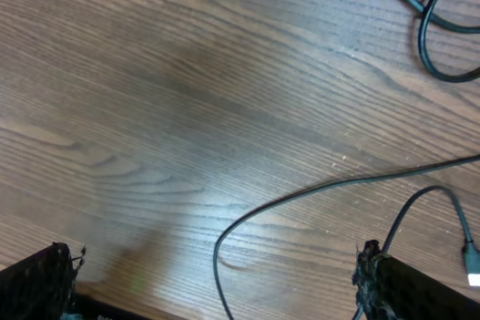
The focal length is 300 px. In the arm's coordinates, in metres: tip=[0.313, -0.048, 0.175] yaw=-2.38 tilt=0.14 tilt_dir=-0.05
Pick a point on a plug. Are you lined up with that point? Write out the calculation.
Plug: pixel (471, 252)
Spot straight below the gripper: (238, 123)
Offset right in the picture ≈ 0.228 m
Offset up in the picture ≈ -0.118 m
Picture right, in the arm's axes = (cos(yaw), sin(yaw)) = (cos(-2.38), sin(-2.38)) = (-0.724, -0.690)
Picture up, in the arm's axes = (-sin(yaw), cos(yaw)) = (0.690, -0.724)
Move = offset right × picture right + offset up × picture up = 0.228 × (-0.724, -0.690) + (-0.118) × (0.690, -0.724) = (-0.246, -0.072) m
New position = tip + move = (0.313, -0.048) + (-0.246, -0.072) = (0.067, -0.120) m
Distance to move = √((-0.246)² + (-0.072)²) = 0.256 m
Lined up (within 0.02 m)? 0.256 ≥ 0.02, so no
